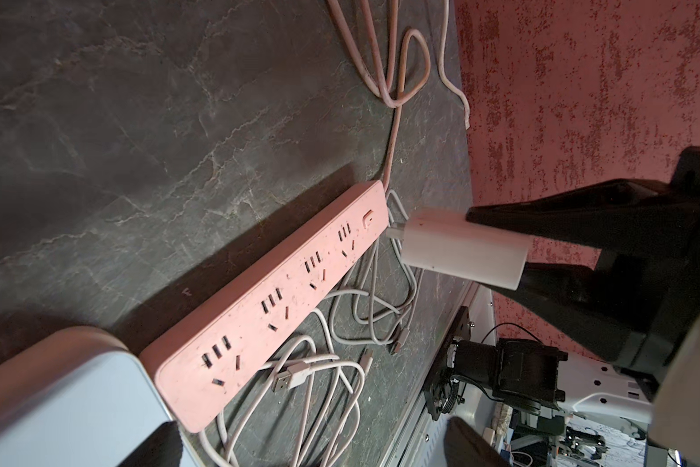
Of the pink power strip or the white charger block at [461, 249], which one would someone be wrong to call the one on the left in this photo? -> the white charger block
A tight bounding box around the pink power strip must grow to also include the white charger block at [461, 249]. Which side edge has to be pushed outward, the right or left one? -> right
